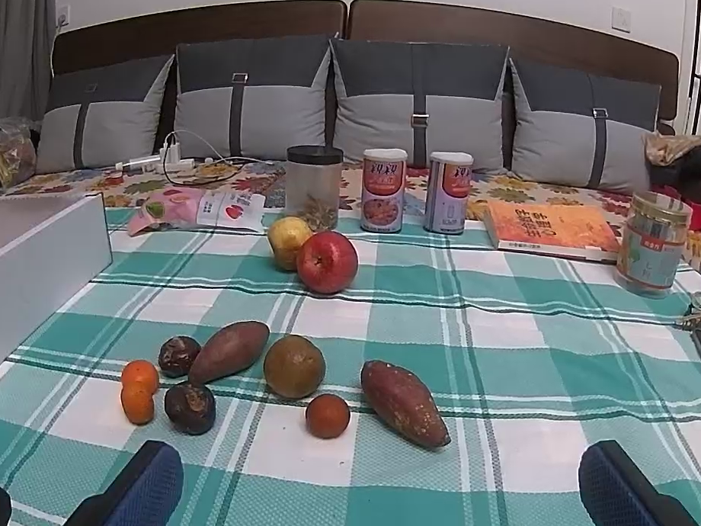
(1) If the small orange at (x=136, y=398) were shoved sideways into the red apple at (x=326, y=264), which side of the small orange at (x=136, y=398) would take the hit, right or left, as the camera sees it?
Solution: Right.
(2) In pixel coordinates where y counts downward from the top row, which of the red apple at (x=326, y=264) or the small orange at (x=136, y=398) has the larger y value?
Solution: The small orange.
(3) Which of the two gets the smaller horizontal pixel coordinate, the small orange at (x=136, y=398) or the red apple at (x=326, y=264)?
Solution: The small orange.
